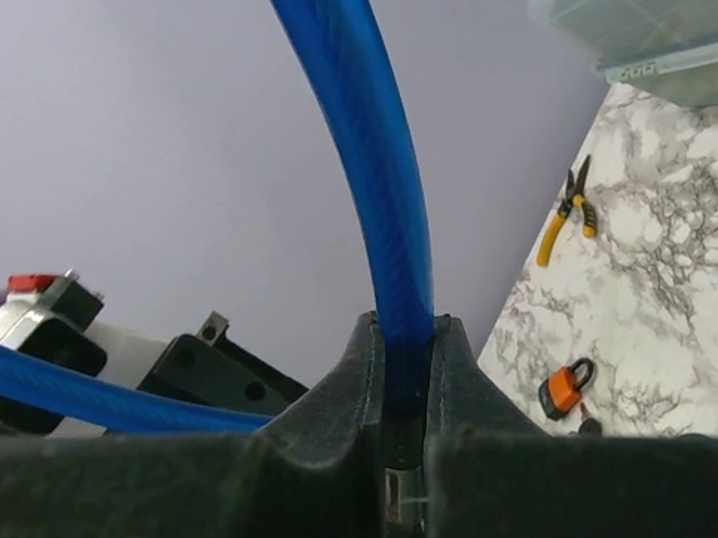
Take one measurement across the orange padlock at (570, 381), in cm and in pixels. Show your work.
Real size ~ 7.2 cm
Edges: (544, 409), (591, 361)
Size in pixels = sqrt((591 - 544)**2 + (409 - 361)**2) = 67 px
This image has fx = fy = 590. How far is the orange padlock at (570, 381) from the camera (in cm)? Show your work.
Depth = focal length * real size / size in pixels = 590 * 7.2 / 67 = 63.4 cm
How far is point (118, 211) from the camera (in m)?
0.765
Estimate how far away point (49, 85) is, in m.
0.713
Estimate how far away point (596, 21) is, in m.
0.505
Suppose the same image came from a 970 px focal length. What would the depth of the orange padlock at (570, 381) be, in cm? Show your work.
Depth = focal length * real size / size in pixels = 970 * 7.2 / 67 = 104.2 cm
